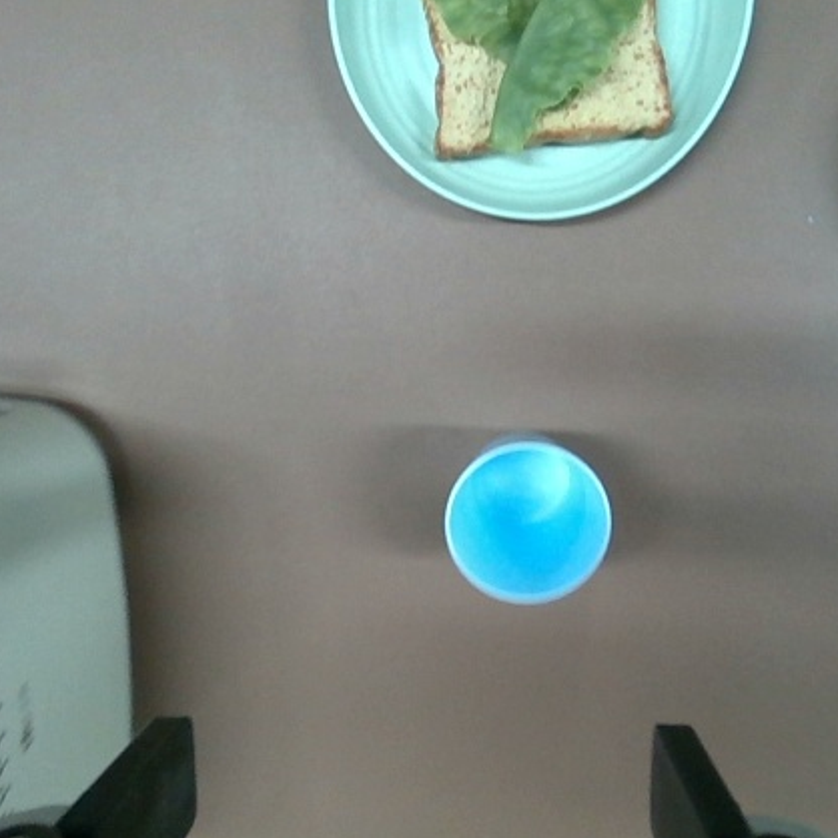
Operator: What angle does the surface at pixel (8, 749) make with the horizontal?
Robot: 88 degrees
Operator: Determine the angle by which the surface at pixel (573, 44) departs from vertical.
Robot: 83 degrees
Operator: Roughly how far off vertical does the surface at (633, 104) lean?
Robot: 88 degrees
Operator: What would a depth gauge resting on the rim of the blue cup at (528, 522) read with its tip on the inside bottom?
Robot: 2.9 inches
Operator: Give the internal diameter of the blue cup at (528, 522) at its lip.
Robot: 2.7 inches
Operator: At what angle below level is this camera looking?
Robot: 79 degrees
